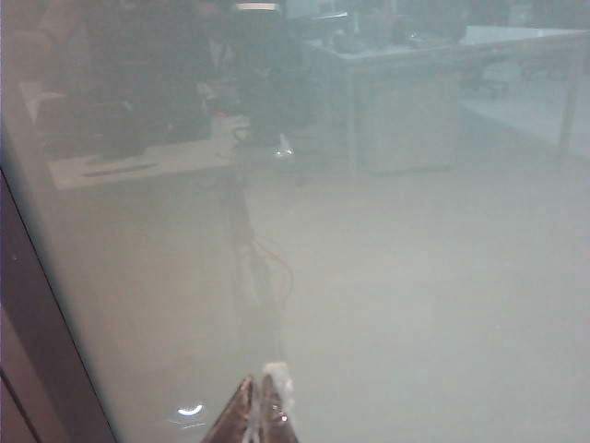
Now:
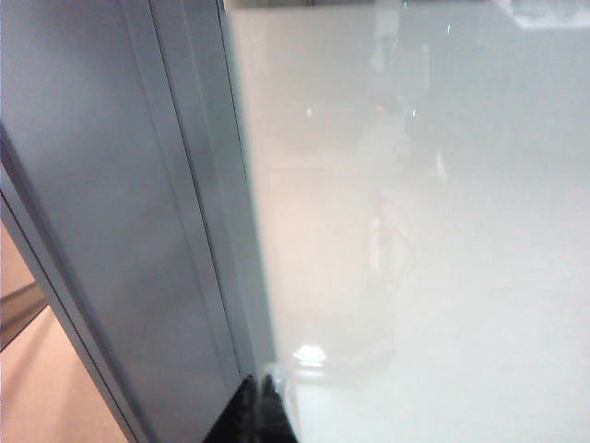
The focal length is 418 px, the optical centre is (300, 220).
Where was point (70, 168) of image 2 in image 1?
out of view
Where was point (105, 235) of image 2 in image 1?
out of view
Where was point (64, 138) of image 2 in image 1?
out of view
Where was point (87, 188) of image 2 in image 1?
out of view
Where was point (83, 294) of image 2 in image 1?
out of view
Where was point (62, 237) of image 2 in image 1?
out of view
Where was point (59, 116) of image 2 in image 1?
out of view
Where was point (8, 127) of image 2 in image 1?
out of view
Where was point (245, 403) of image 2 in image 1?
on the gripper
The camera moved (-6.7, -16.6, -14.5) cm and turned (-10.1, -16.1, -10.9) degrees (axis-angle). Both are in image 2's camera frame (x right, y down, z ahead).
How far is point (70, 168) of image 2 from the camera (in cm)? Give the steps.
Match in image 1: out of view, so can't triangulate
Estimated depth ≈ 45.5 cm
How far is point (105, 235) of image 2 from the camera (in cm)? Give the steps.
Match in image 1: out of view, so can't triangulate
Estimated depth ≈ 50.6 cm
